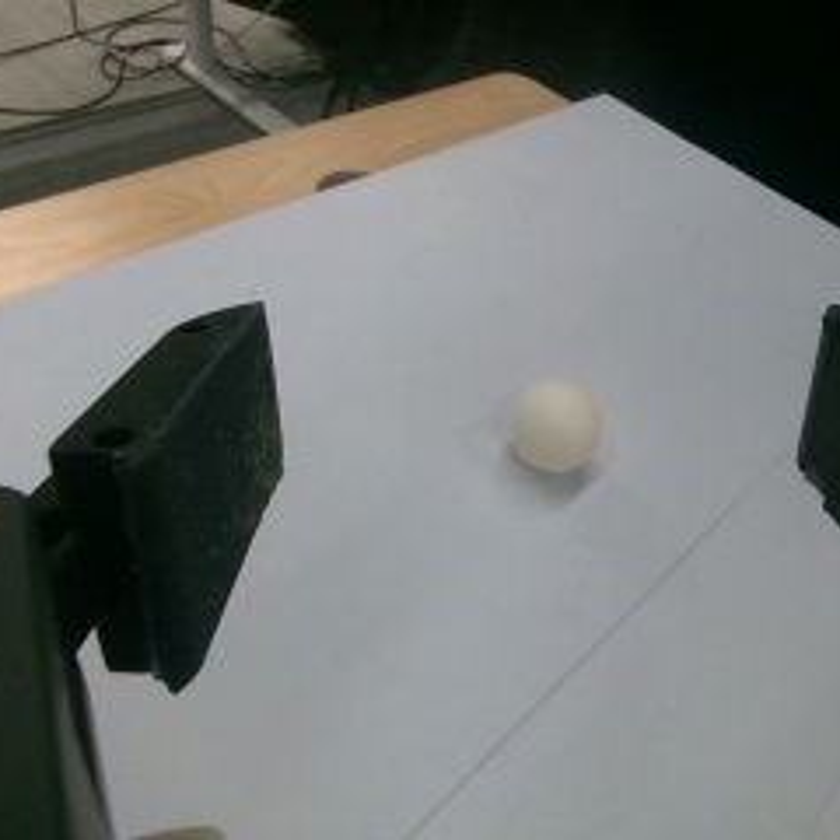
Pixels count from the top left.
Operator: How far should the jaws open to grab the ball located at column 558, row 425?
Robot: approximately 3.9 cm
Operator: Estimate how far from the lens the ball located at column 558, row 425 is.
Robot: approximately 31.8 cm
